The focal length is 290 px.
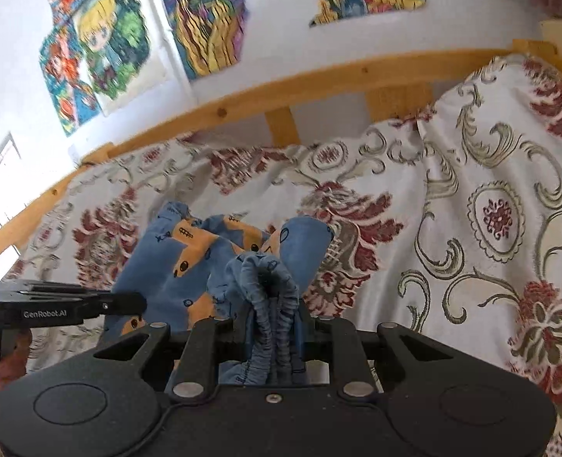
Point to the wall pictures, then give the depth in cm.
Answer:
(209, 19), 48.5 cm

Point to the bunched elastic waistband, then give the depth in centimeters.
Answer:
[267, 279], 12.1 centimeters

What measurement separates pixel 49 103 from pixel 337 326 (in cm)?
112.7

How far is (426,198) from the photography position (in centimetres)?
26.5

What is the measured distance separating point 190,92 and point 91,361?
657mm

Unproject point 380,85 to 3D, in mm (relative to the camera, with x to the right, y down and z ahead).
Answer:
(170, -244, 434)

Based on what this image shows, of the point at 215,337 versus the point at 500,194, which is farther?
the point at 500,194

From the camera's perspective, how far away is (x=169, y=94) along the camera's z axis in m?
0.605

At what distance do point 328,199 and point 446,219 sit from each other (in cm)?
14.8

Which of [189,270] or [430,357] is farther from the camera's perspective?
[189,270]

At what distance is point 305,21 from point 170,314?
0.540 m

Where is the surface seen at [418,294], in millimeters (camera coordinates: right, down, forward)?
(118, 55, 224)

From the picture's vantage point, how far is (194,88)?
58.4 cm

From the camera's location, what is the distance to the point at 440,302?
0.213 m

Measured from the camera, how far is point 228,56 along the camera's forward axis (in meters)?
0.527

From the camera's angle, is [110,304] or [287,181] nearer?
[110,304]

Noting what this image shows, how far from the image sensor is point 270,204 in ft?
1.264

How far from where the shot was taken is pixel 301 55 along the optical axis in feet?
1.621

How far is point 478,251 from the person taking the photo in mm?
215
